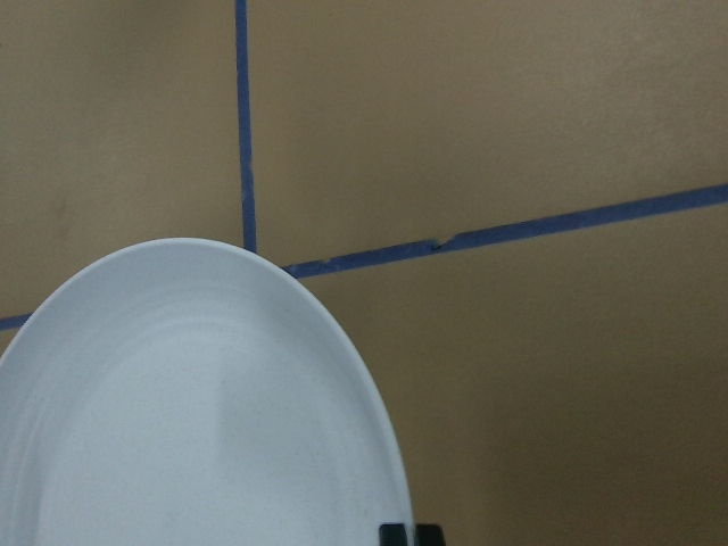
Input: If you measured from the camera, would the spot at 178,102 or the spot at 32,54 be closer?
Output: The spot at 178,102
Input: Find the real distance, not the image one, between the spot at 32,54 and the spot at 380,362. [millimeters]
Output: 454 mm
Input: Find the real distance, not the image one, between the spot at 238,373 and the spot at 651,68. [millimeters]
Output: 276 mm
Input: Which of the spot at 586,239 and the spot at 238,373 is the camera farther from?
Output: The spot at 586,239
Input: How far away from the viewer does the spot at 380,362 sit? [millimeters]
Output: 313 mm
Input: Depth reading at the spot at 553,438? [millimeters]
Output: 274 mm
